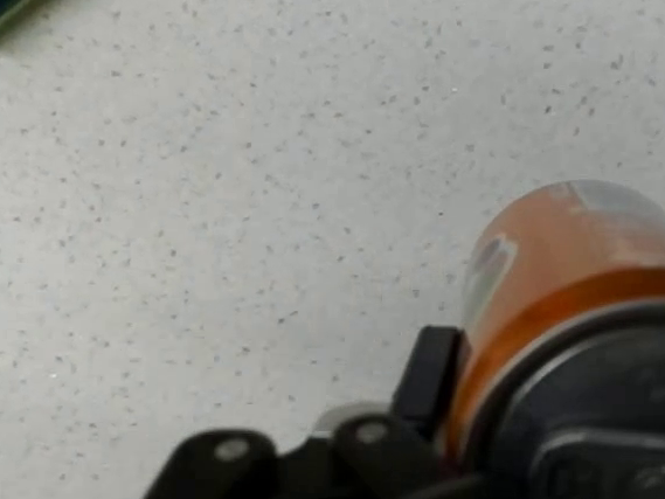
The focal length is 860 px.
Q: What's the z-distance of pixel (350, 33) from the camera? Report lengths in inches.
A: It's about 13.0 inches away.
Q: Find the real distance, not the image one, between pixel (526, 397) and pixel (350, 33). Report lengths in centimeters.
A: About 24.6 centimeters.
